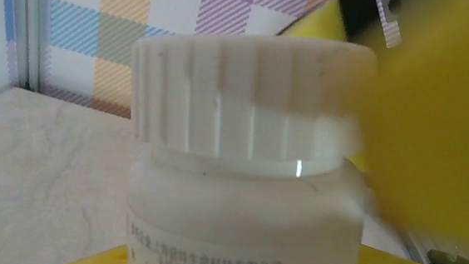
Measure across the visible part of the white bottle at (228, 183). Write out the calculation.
Actual span ≈ 3.9 cm
Opposite edges: (131, 181), (364, 187)
Span in the image = √((364 - 131)² + (187 - 181)²) = 233 px
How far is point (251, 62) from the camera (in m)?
0.04
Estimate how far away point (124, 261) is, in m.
0.07
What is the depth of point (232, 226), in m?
0.05
